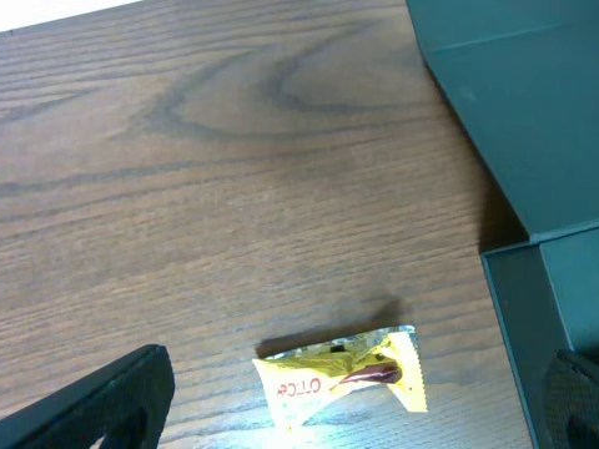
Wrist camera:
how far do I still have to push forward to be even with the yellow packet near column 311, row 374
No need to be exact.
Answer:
That'd be 4 inches.
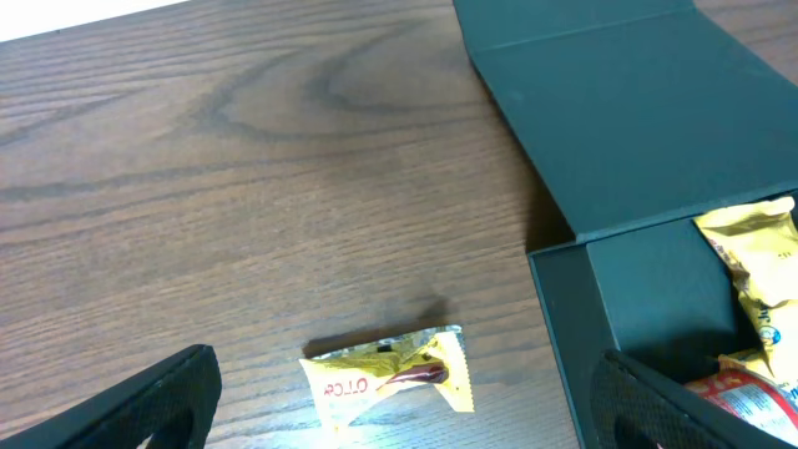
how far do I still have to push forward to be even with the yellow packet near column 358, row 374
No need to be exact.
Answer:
That'd be 4 inches.
